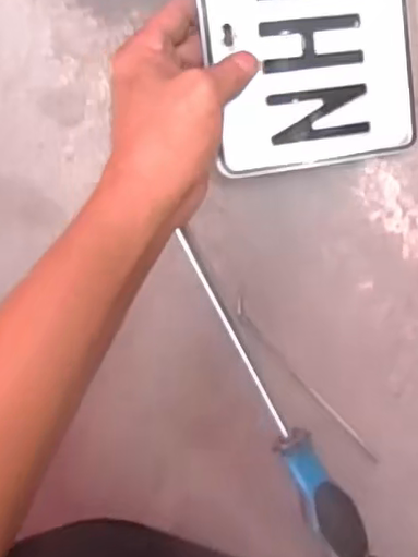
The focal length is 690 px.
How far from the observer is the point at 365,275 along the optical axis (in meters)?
0.500

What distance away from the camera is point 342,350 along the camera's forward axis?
20.33 inches

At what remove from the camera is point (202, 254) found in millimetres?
504

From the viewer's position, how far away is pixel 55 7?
0.459 meters

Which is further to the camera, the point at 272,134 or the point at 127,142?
the point at 272,134

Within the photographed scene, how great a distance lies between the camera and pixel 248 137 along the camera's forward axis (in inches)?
16.85

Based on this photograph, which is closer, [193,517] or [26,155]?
[26,155]

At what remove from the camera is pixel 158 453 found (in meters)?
0.554

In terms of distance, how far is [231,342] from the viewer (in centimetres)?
52.5

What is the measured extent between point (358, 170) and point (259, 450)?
0.225m

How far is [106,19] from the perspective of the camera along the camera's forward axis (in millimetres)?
457

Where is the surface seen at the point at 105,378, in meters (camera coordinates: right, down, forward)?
(-0.072, 0.068, 0.531)

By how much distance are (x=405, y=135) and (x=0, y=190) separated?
0.286 metres

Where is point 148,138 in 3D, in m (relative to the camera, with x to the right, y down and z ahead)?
(-0.031, -0.073, 0.357)

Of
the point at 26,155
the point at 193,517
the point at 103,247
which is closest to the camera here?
the point at 103,247

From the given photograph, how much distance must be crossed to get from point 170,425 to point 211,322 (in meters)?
0.086

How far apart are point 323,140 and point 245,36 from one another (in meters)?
0.084

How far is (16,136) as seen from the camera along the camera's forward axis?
491 millimetres

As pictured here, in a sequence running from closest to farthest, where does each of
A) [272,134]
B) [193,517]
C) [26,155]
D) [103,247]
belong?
[103,247] < [272,134] < [26,155] < [193,517]

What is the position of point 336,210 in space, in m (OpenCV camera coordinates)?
(0.092, -0.049, 0.486)

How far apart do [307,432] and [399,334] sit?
0.324ft

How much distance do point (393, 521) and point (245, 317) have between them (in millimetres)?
199
